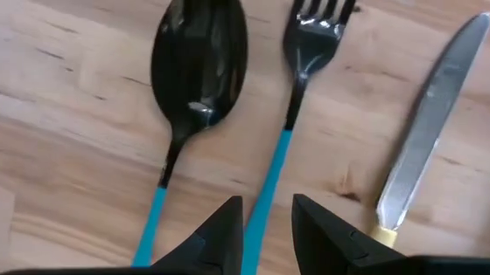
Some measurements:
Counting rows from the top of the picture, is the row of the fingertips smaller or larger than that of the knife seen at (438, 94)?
larger
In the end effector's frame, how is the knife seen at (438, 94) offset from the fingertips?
right: 0.082 m, up: 0.038 m, forward: 0.039 m
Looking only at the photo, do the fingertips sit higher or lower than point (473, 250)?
higher
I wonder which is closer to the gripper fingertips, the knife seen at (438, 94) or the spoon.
the spoon
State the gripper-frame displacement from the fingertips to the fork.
right: 0.022 m, up: 0.065 m, forward: 0.042 m
